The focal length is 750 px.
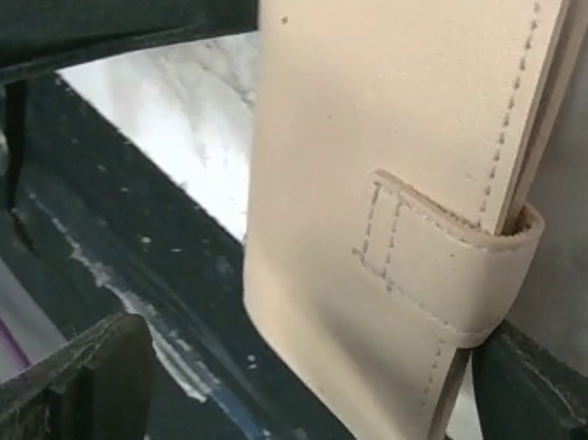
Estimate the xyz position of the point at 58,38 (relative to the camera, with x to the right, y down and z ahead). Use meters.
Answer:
(-0.050, -0.039, 0.165)

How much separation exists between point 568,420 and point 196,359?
0.613ft

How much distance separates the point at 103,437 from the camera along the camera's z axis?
0.12m

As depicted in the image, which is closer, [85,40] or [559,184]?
[559,184]

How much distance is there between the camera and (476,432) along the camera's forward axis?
17.3 centimetres

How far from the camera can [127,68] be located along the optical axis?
23.8cm

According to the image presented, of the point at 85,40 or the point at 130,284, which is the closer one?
the point at 85,40

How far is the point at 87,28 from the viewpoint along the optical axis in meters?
0.16

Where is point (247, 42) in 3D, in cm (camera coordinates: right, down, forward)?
(-1.2, -4.5, 19.2)

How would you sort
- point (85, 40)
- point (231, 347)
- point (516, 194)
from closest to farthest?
1. point (516, 194)
2. point (85, 40)
3. point (231, 347)

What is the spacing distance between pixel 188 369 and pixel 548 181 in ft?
0.53

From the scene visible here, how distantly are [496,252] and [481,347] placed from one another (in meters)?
0.02

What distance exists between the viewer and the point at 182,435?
11.18 inches

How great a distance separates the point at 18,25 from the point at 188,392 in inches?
5.76

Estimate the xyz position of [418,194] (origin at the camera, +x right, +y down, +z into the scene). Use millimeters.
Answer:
(22, -4, 129)

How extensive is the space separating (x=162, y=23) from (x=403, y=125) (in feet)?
0.21

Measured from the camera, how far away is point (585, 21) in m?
0.11

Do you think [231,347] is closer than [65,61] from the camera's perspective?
No

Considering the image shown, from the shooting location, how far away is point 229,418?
0.827 feet

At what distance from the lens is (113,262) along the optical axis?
287 millimetres

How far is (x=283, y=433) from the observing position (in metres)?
0.23

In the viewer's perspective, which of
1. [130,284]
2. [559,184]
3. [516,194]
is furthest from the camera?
[130,284]
